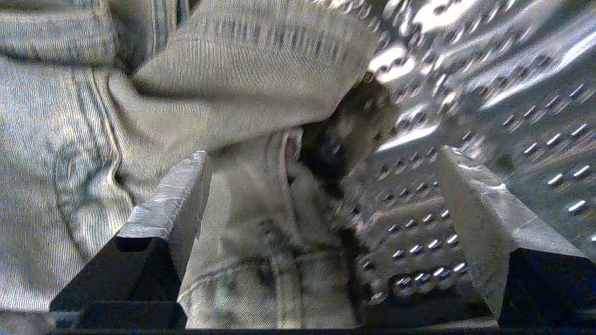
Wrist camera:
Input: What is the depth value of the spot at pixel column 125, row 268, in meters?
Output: 0.068 meters
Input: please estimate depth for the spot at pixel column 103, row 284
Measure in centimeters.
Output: 6.4 centimeters
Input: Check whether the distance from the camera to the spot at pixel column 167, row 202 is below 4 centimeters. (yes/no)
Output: no
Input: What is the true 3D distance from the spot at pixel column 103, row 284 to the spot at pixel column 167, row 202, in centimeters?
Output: 3.0 centimeters
